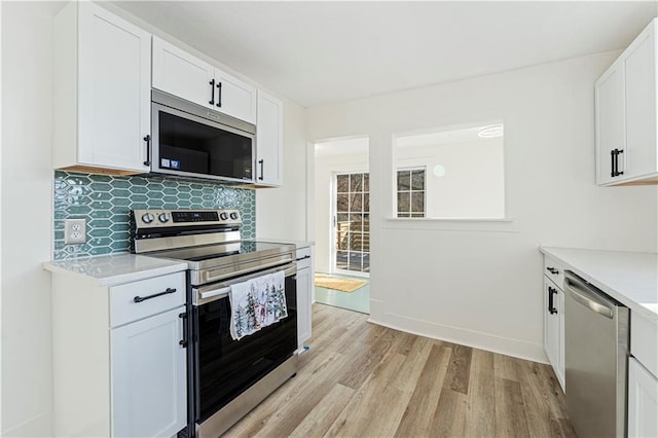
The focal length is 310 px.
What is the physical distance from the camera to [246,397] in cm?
179

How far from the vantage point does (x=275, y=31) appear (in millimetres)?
2053

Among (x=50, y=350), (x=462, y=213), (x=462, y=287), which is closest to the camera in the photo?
(x=50, y=350)

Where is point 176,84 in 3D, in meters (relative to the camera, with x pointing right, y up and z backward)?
(-0.91, 0.80, -1.82)

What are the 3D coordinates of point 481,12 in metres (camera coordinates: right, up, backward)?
(0.93, 1.26, -1.87)

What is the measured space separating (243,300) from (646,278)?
198 cm

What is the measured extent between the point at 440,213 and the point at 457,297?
2.21m

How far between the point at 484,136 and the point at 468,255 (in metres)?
1.70

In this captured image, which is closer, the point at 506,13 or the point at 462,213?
the point at 506,13

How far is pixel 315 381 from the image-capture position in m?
2.15

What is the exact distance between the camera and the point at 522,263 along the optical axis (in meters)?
2.55

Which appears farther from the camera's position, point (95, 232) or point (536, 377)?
point (536, 377)

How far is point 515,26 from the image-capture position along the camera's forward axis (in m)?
1.99

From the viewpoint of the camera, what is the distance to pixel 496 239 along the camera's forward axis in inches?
105

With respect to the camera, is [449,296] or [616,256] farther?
[449,296]

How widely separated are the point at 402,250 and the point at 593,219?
1.52 meters

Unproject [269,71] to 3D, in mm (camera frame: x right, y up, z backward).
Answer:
(-515, 1285, -2666)

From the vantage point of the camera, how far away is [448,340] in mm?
2852

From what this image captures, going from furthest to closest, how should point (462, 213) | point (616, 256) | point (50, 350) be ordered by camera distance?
point (462, 213) → point (616, 256) → point (50, 350)

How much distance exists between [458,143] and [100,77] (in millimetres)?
4435

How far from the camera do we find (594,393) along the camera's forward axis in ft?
4.35

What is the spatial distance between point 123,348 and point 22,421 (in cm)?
84

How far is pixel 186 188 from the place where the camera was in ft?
7.38
